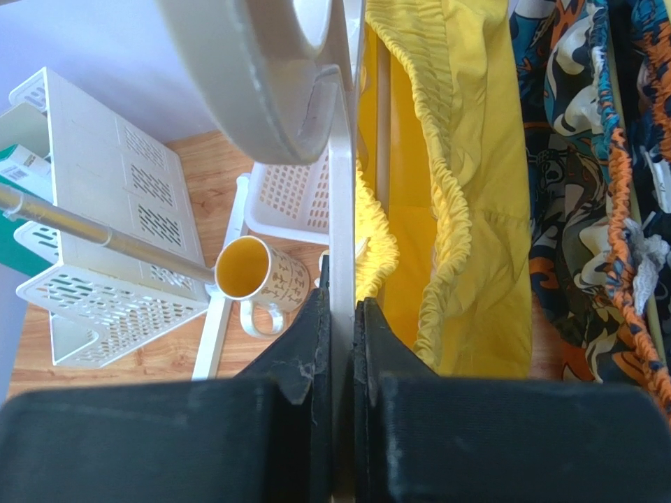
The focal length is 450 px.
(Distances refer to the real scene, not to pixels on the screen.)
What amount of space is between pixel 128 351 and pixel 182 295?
19.8cm

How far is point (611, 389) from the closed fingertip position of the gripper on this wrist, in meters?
0.117

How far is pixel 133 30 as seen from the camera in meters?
0.636

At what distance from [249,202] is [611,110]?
512 millimetres

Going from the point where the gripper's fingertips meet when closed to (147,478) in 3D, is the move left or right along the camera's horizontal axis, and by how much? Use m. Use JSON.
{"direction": "left", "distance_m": 0.017}

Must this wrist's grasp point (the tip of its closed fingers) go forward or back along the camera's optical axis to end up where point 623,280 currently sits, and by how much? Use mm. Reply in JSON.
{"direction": "forward", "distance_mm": 29}

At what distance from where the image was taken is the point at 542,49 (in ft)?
1.198

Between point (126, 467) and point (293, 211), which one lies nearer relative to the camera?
point (126, 467)

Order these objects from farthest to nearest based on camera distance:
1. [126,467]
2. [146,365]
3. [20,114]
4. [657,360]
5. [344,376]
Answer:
[146,365] > [20,114] > [657,360] > [344,376] > [126,467]

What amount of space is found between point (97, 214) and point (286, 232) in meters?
0.245

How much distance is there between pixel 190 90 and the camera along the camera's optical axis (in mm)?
754

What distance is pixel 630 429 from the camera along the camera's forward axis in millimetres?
31

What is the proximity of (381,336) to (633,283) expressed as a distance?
13.6 centimetres

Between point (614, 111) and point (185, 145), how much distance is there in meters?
0.822

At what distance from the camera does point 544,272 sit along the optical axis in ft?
1.596

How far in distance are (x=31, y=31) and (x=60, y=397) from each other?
31.58 inches

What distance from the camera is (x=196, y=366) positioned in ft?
2.312

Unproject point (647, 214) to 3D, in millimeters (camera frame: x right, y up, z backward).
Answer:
(142, 17, -199)

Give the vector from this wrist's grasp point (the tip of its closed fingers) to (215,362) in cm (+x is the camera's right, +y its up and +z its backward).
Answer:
(-19.0, -15.6, -55.6)

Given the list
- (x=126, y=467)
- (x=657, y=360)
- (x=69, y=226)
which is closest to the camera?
(x=126, y=467)

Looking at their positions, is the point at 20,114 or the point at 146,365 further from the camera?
the point at 146,365

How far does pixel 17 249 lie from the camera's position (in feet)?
2.227

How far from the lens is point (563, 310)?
1.512ft

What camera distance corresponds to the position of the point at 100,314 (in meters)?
0.641

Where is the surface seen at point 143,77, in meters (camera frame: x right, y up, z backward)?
(-0.307, 0.278, -0.727)

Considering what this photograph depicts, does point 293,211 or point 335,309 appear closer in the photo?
point 335,309

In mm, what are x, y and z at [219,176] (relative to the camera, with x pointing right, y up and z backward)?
(-212, 137, -829)
